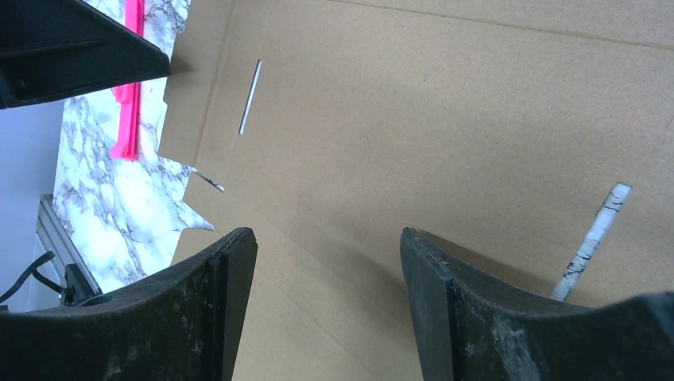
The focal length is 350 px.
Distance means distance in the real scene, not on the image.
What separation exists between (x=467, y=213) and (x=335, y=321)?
9.0cm

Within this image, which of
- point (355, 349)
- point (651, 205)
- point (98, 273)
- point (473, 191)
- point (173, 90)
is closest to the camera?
point (651, 205)

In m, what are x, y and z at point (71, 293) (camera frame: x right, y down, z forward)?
(-0.337, 0.127, 0.430)

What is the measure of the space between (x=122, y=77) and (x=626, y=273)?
0.25 m

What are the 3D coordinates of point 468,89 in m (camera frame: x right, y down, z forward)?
(0.052, -0.042, 0.138)

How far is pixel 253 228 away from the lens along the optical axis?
221 millimetres

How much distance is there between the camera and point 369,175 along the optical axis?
0.17 m

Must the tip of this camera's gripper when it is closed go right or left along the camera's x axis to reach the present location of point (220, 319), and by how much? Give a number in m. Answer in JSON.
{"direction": "left", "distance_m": 0.031}

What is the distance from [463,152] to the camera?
0.14 meters

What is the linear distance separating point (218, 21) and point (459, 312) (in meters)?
0.25

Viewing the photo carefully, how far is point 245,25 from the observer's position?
0.752 ft

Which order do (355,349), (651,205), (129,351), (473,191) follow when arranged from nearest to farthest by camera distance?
(129,351), (651,205), (473,191), (355,349)

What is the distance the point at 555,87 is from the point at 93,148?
47.5 cm

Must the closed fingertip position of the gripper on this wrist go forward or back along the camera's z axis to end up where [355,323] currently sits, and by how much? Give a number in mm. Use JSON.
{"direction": "forward", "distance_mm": 22}

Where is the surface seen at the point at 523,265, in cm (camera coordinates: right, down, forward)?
(6.7, 2.7, 12.5)

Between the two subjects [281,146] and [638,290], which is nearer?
[638,290]

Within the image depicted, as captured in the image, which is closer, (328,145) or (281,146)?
(328,145)

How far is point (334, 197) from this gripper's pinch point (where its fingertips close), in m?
0.04

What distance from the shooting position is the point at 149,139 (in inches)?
12.52

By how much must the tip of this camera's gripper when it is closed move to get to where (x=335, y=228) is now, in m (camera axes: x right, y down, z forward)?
(0.003, 0.000, 0.030)

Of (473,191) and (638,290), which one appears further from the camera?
(473,191)

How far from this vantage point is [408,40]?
0.508 feet

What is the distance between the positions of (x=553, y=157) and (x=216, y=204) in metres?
0.21

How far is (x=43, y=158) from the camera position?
0.54m

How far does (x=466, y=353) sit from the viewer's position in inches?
2.86

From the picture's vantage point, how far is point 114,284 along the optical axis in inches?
14.48

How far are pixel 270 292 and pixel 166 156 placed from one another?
14.3 cm
